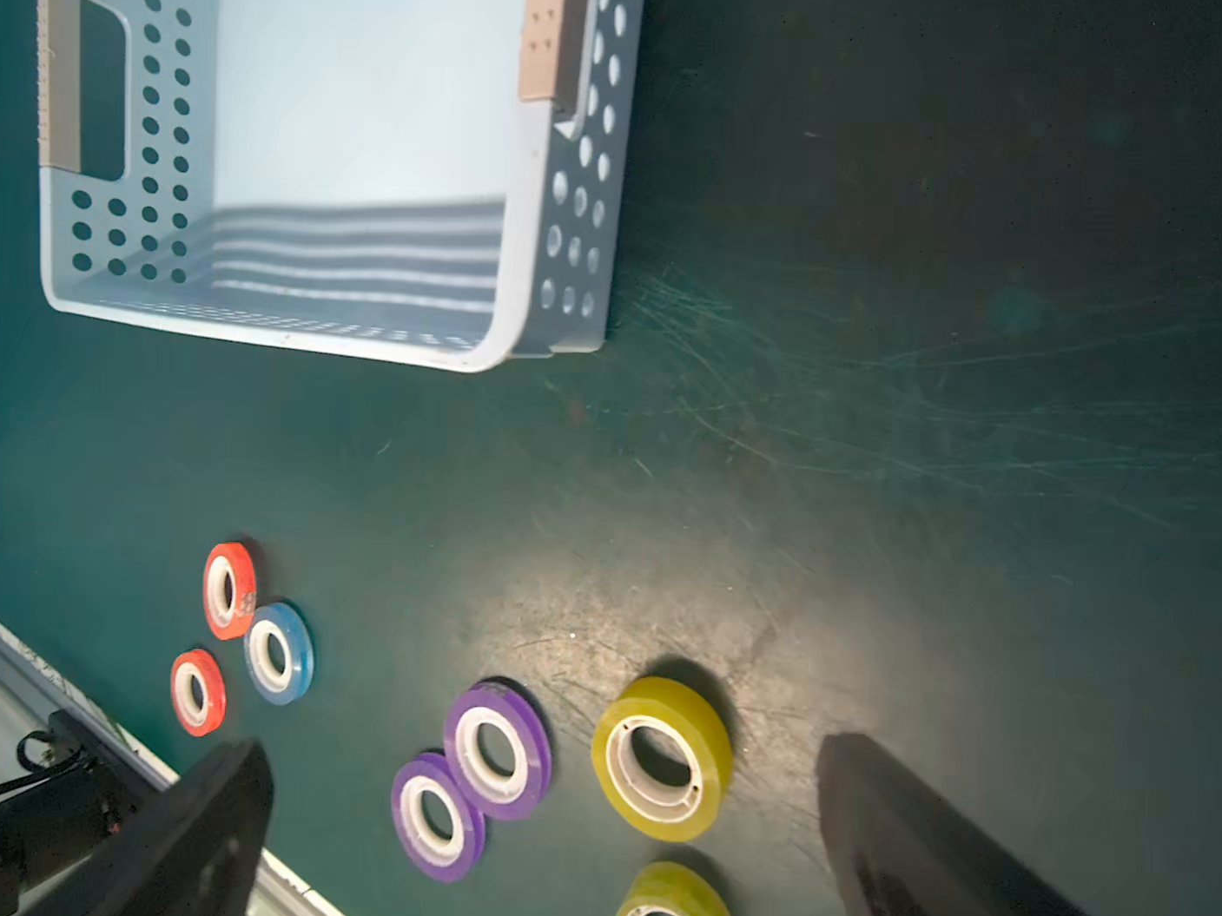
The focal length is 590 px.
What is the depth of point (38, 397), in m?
0.505
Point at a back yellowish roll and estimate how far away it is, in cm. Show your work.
Pixel: (666, 811)
Edges: (618, 811), (713, 710)
Size in pixels = √((713 - 618)² + (811 - 710)²) = 139 px
Physical size ≈ 5.3 cm
Distance from the camera = focal length × physical size / size in pixels = 590 × 5.3 / 139 = 22.5 cm
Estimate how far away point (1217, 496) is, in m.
0.145
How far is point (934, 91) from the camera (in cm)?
16.9
